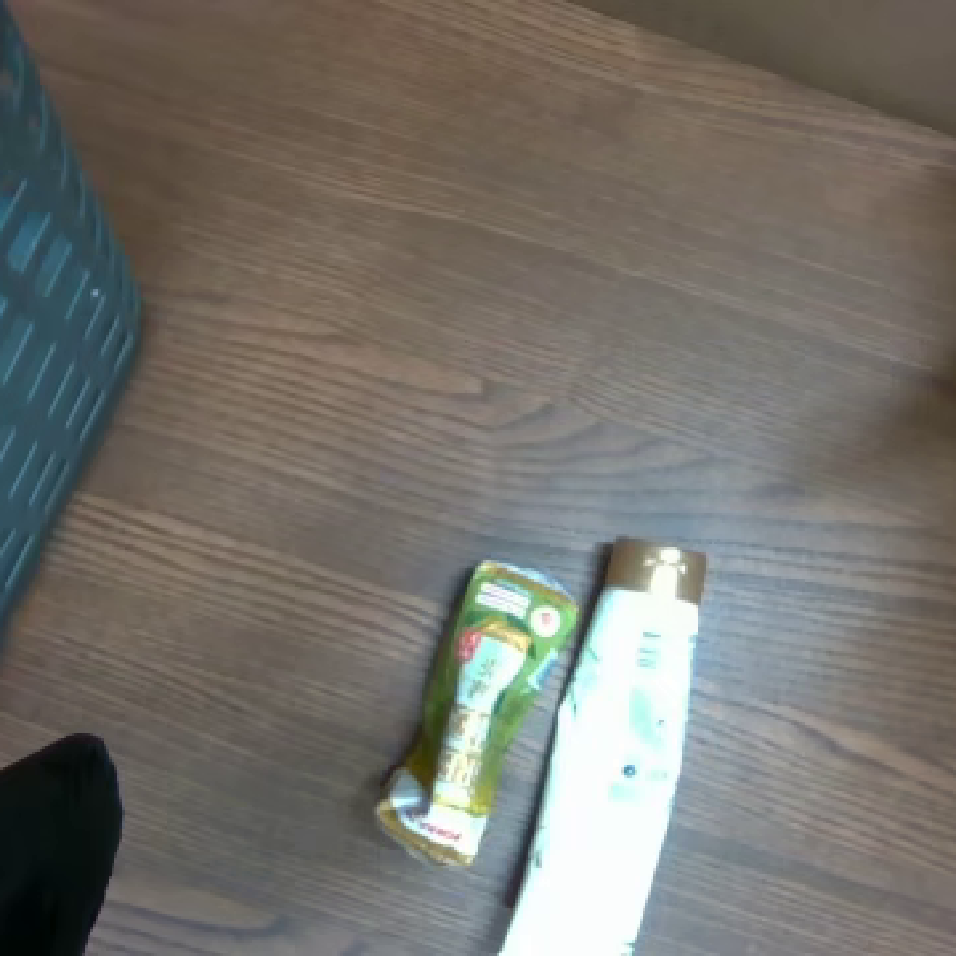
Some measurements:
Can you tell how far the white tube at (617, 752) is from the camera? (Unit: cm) About 40.7 cm from the camera.
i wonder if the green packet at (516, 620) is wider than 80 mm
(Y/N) N
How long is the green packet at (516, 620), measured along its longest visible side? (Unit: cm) 13.6 cm.
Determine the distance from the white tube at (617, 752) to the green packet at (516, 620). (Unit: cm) Looks like 8.0 cm.
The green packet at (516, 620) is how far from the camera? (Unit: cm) Around 39.9 cm.
